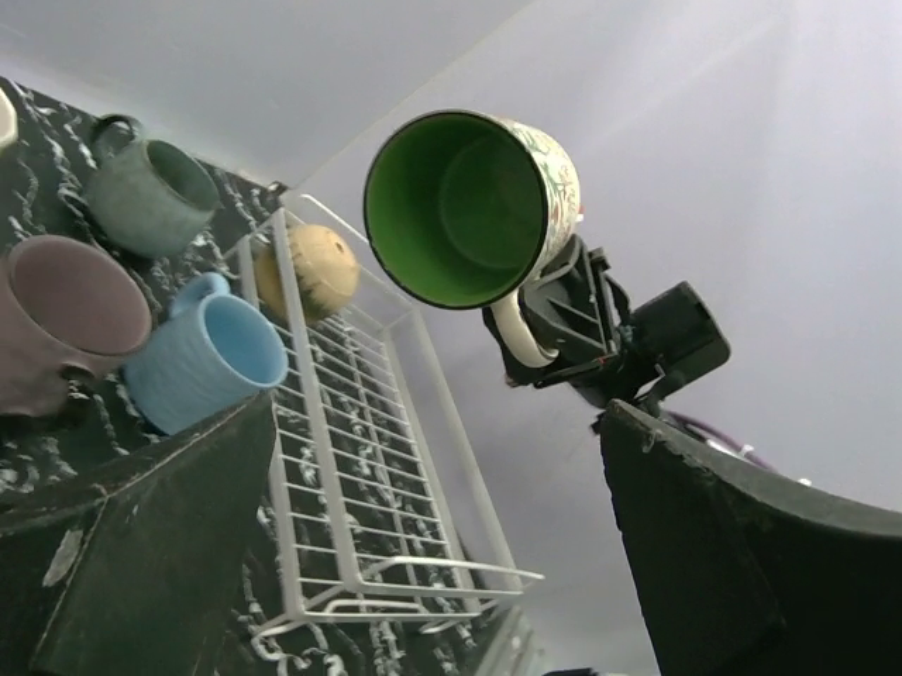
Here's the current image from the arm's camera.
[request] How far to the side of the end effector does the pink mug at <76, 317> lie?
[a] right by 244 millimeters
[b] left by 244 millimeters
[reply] [b]
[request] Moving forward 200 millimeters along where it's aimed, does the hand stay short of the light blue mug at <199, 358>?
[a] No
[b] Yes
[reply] [a]
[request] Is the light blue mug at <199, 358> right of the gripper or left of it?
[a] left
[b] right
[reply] [a]
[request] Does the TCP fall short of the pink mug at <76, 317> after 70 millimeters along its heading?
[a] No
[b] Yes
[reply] [b]
